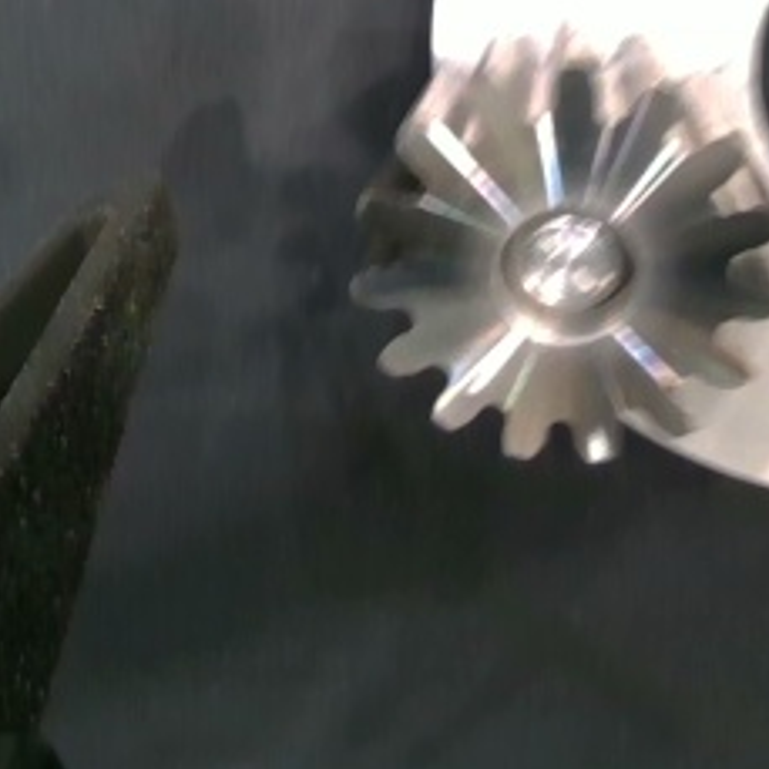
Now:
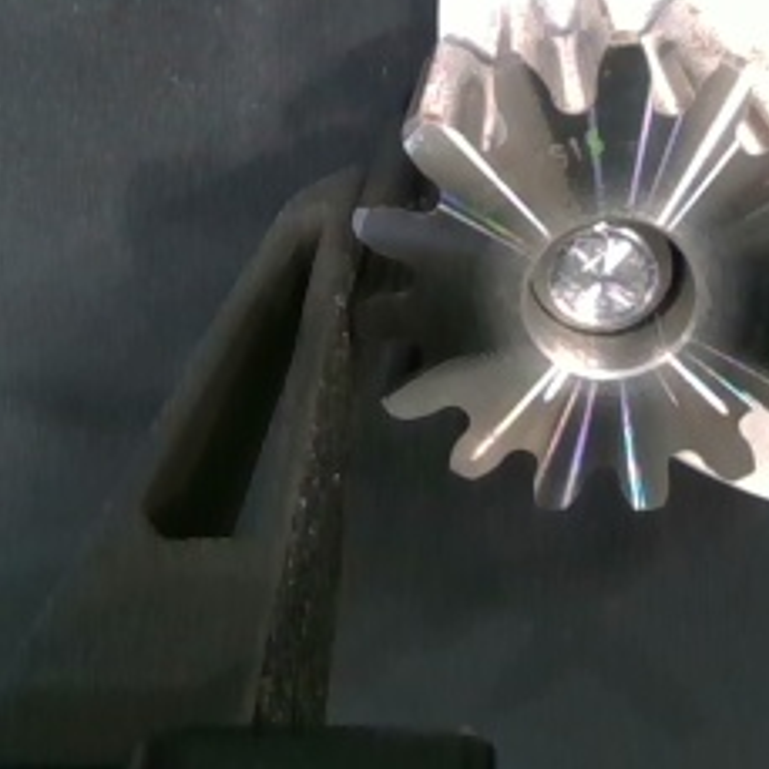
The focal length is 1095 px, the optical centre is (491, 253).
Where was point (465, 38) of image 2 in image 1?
[457, 67]
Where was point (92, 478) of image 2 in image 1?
[153, 477]
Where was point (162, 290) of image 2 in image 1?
[211, 306]
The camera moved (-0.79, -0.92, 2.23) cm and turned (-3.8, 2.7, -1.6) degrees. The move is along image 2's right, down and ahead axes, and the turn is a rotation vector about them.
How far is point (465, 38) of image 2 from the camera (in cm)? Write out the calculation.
Match in image 1: (457, 67)
Lens distortion: small
With the camera's turn undone = (457, 67) rotated by (3.8, -2.7, 1.6) degrees = (411, -11)
Disparity in x = 411 − 465 = -54 px
Pixels from centre = 411 − 491 = -80 px
Depth = (focal length × move right − pixels from centre × move ahead) ÷ disparity = (1095 × (-0.79) − (-80) × 2.23) ÷ (-54) = (-865.05 − (-178.4)) ÷ (-54) = -686.65 ÷ (-54) = 12.7 cm
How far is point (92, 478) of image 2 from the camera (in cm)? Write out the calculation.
Match in image 1: (153, 477)
Lens distortion: small
With the camera's turn undone = (153, 477) rotated by (3.8, -2.7, 1.6) degrees = (95, 395)
Disparity in y = 395 − 478 = -83 px
Pixels from centre = 395 − 253 = 142 px
Depth = (focal length × move down − pixels from centre × move ahead) ÷ disparity = (1095 × (-0.92) − 142 × 2.23) ÷ (-83) = (-1007.4 − 316.66) ÷ (-83) = -1324.06 ÷ (-83) = 16.0 cm
